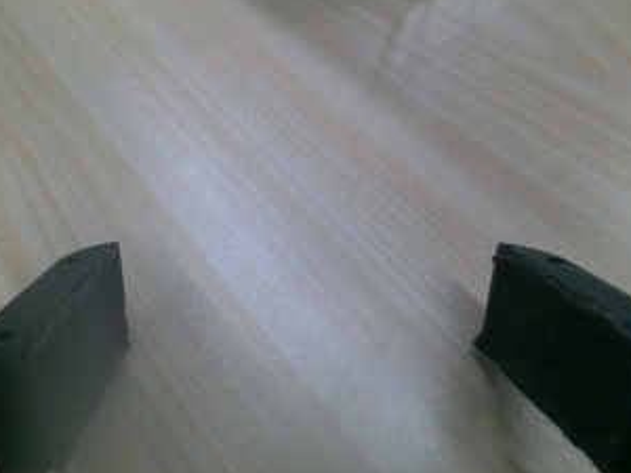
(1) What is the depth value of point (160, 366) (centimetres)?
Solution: 10.1 cm
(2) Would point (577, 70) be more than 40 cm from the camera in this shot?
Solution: no
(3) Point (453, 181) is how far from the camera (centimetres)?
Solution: 13.6 cm
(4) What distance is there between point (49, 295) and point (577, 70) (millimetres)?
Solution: 174 mm
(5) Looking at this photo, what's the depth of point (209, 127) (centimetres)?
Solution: 13.8 cm
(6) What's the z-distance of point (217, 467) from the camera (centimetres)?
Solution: 9.2 cm
